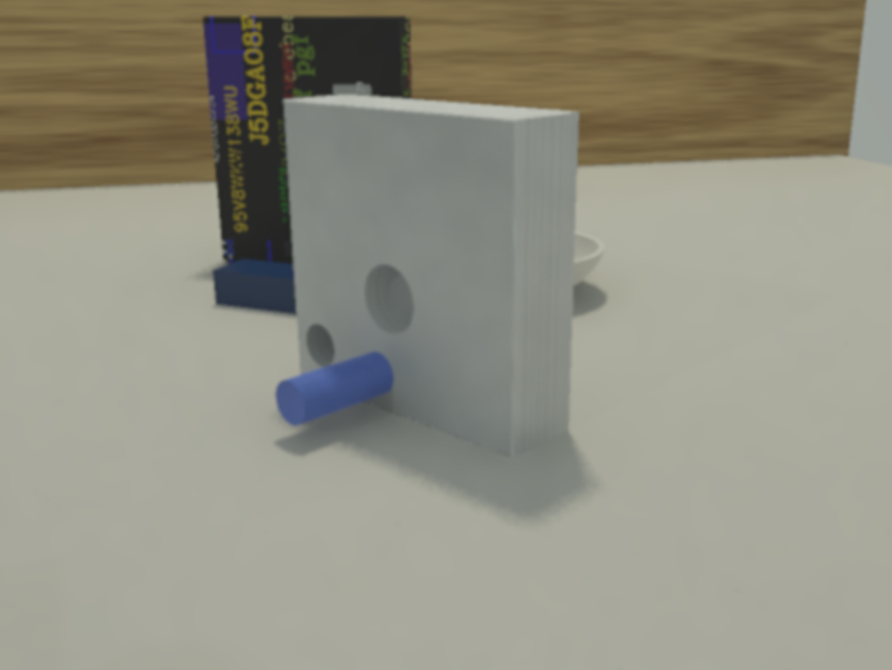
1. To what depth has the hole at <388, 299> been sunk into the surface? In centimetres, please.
1.1 cm
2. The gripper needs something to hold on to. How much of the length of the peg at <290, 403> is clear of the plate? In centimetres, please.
4.0 cm
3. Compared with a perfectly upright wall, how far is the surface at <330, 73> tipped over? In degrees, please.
0 degrees
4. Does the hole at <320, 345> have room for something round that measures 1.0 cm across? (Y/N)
Y
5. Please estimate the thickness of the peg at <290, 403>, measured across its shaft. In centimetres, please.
1.6 cm
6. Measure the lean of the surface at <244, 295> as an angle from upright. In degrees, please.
0 degrees
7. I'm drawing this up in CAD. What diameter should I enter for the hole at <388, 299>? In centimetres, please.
2.5 cm
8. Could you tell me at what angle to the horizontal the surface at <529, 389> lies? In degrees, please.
90 degrees
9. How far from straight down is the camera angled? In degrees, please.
72 degrees
